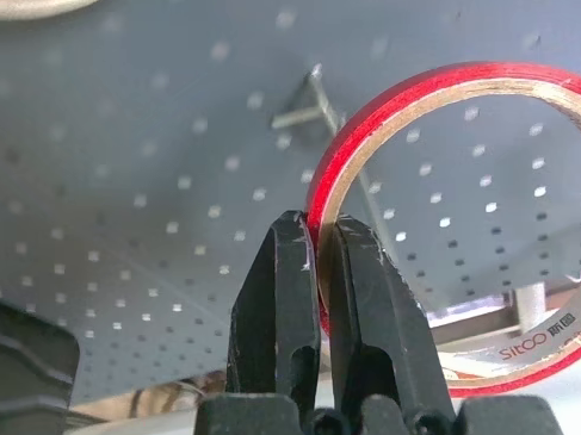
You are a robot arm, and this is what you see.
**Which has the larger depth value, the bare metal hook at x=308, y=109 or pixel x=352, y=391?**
The bare metal hook at x=308, y=109 is further away.

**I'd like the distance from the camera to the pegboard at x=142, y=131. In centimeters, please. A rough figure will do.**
Depth: 18 cm.

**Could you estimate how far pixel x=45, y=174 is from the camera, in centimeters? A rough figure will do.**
Pixel x=45, y=174 sits about 19 cm away.

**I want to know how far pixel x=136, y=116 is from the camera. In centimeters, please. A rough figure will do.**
17 cm from the camera.

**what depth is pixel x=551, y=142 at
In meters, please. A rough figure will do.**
0.22 m or so.

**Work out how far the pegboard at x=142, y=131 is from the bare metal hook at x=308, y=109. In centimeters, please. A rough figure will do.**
6 cm

